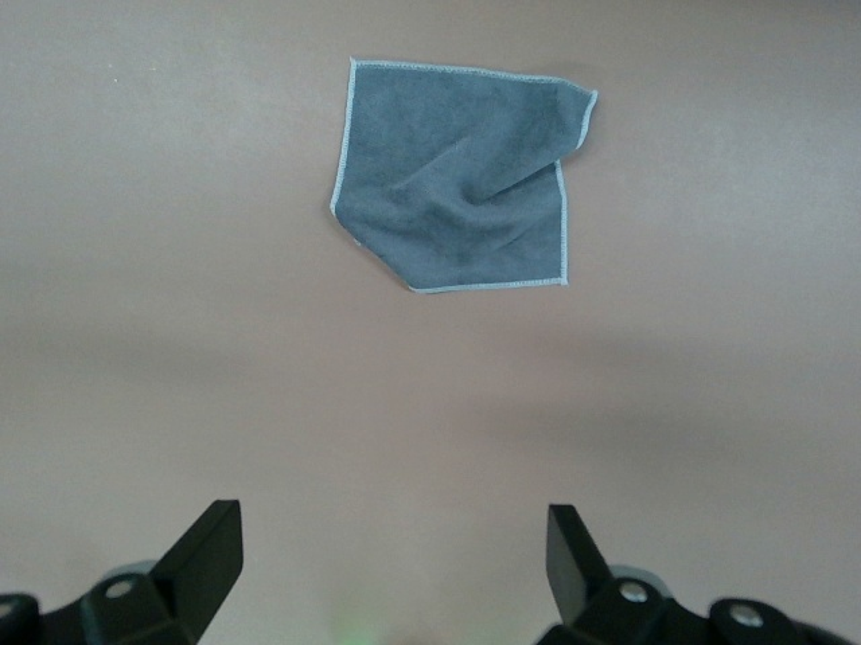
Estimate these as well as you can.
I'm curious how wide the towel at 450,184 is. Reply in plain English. 22.9 cm wide.
